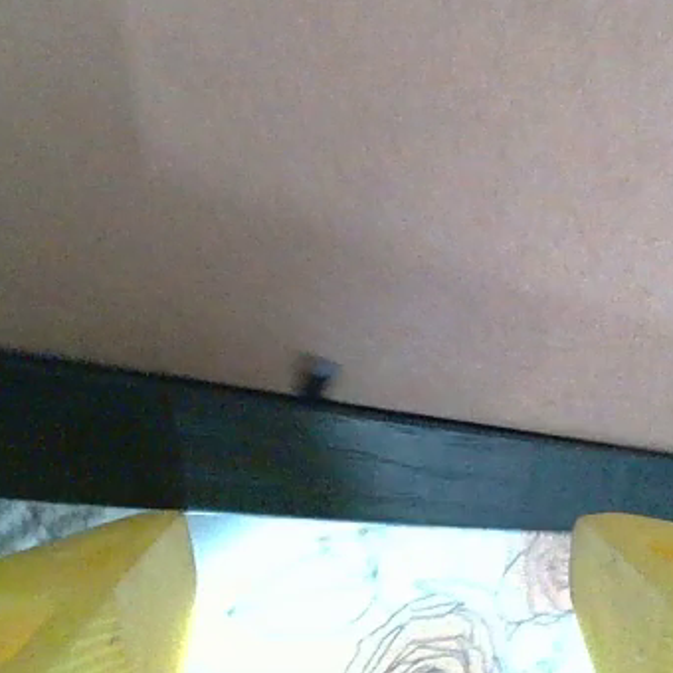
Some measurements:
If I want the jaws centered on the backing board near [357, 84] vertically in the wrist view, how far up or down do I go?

up 4.4 centimeters

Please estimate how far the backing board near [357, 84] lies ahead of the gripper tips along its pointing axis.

about 5.3 centimeters

